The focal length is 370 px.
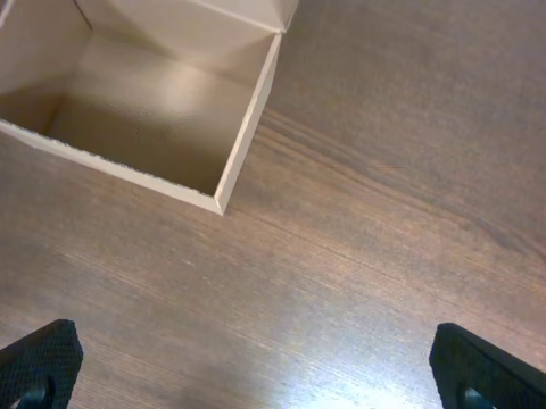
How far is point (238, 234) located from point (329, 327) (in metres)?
0.12

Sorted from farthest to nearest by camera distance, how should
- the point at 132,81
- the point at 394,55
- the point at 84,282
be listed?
the point at 394,55 → the point at 132,81 → the point at 84,282

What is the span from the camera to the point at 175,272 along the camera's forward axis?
0.34 metres

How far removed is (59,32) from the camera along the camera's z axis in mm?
308

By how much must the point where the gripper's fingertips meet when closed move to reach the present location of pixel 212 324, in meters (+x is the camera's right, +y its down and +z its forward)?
(-0.052, 0.077, 0.246)

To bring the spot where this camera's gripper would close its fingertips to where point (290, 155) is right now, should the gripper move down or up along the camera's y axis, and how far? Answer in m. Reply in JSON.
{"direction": "up", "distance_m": 0.083}

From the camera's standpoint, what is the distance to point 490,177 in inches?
14.86

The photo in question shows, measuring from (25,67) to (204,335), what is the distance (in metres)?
0.27

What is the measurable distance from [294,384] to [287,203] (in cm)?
16.8

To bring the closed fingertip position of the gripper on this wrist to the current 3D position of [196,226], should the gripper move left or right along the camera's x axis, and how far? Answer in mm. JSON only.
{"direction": "left", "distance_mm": 69}

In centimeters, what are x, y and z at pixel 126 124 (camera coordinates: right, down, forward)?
(-14.2, -7.8, 35.2)

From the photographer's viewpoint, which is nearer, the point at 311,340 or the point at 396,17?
the point at 311,340

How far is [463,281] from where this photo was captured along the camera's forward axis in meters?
0.36

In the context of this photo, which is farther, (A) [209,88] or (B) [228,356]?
(A) [209,88]

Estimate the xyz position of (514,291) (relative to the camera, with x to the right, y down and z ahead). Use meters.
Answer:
(0.235, 0.085, 0.368)

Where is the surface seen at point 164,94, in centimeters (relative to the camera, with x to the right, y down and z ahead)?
(-10.7, -10.8, 35.8)

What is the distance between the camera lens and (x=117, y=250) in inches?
13.37

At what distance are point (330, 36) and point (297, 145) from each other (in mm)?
120

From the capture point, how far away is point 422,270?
0.36 m

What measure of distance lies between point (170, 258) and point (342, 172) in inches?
7.31

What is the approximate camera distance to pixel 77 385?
12.81 inches

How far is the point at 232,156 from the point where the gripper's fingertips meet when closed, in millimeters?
177

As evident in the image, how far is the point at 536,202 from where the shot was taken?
379mm

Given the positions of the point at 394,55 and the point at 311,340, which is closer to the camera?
the point at 311,340

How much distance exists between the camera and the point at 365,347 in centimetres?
35.0

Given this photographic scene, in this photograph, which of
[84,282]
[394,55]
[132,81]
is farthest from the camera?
[394,55]

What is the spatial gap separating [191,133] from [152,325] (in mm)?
185
